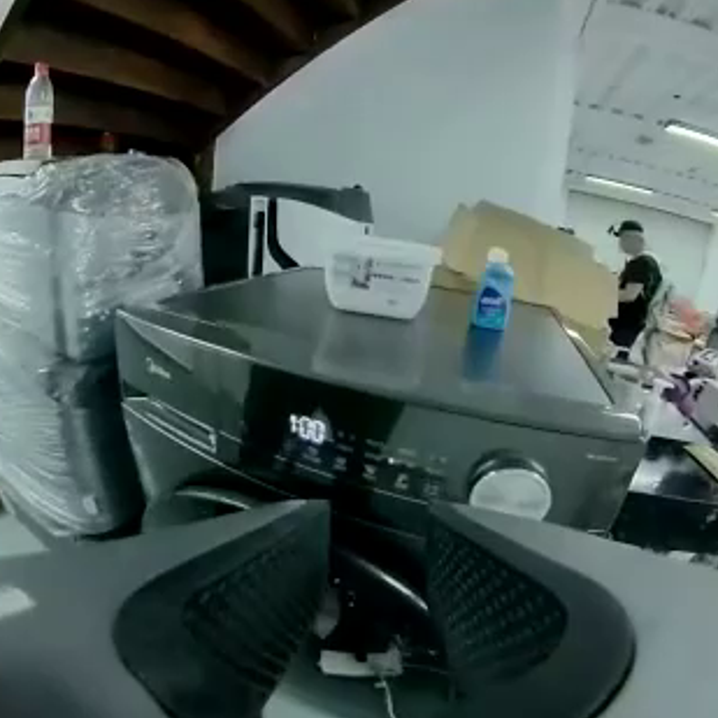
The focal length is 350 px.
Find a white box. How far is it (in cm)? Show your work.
Position in the image: (379, 277)
Opposite edges: (323, 266), (428, 286)
Apparent span = sqrt((428 - 323)^2 + (286 - 266)^2) = 107 px
True span: about 14.7 cm
Distance from the camera = focal length * true span / apparent span = 350 * 14.7 / 107 = 48.1 cm
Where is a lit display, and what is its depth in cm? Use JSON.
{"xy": [310, 431], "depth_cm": 30.4}
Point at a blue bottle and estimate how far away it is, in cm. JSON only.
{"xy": [493, 291], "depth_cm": 47.3}
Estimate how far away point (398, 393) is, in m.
0.28
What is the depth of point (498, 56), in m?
1.30
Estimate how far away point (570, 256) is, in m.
1.00
